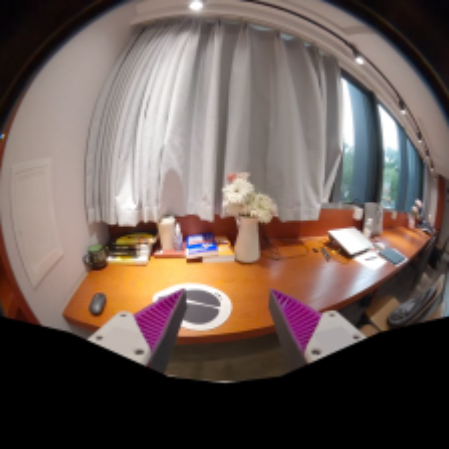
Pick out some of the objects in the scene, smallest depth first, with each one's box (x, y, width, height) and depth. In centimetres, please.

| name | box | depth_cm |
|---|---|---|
| black computer mouse | [88, 293, 18, 22] | 40.9 |
| round black white mat | [152, 283, 81, 48] | 51.3 |
| dark green mug | [84, 245, 24, 24] | 61.2 |
| gray curtain | [86, 18, 255, 209] | 67.0 |
| white flower | [222, 178, 33, 26] | 68.2 |
| white flower | [249, 192, 28, 30] | 68.9 |
| white flower | [222, 200, 23, 16] | 72.3 |
| beige bottle | [158, 216, 16, 35] | 78.5 |
| white vase | [235, 216, 26, 47] | 78.6 |
| blue book | [186, 233, 32, 26] | 83.2 |
| silver laptop | [329, 227, 44, 30] | 87.9 |

